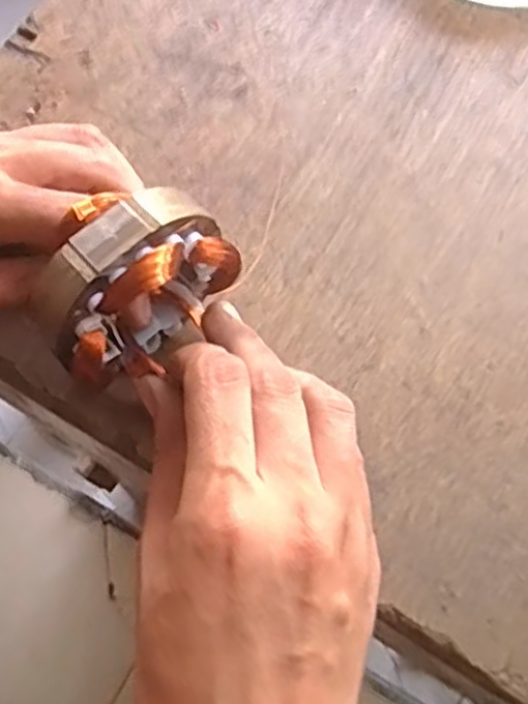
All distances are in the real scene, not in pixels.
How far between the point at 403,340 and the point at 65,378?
13.7 centimetres

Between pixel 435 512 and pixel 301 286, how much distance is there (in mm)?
102

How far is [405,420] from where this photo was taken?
0.952 feet

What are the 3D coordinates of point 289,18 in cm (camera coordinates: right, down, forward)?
(1.3, -16.8, 35.8)

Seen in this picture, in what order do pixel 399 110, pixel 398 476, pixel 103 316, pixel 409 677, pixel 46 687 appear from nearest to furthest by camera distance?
pixel 103 316, pixel 398 476, pixel 399 110, pixel 46 687, pixel 409 677

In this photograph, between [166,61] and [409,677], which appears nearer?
[166,61]

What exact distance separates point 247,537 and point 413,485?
0.09 metres

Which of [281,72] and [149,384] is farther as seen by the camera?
[281,72]

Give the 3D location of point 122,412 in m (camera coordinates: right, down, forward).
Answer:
(-0.055, 0.023, 0.292)

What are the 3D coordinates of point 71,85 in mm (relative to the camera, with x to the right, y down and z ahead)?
(-93, -129, 347)

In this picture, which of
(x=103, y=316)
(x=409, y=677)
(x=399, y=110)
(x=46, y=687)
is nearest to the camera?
(x=103, y=316)

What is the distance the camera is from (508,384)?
29.4cm

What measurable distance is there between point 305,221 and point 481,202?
7.8 centimetres

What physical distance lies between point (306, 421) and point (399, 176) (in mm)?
140

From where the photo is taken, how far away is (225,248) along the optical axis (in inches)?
10.36

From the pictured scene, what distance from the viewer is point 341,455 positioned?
0.788 ft

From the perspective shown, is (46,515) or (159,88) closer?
(159,88)

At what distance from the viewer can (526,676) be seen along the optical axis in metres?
0.26

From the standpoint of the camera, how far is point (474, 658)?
261mm

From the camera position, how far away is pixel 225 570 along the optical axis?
21.3 cm

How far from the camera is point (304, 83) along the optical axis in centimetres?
34.5

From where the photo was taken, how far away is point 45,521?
2.498 ft

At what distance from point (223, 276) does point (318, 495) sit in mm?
91
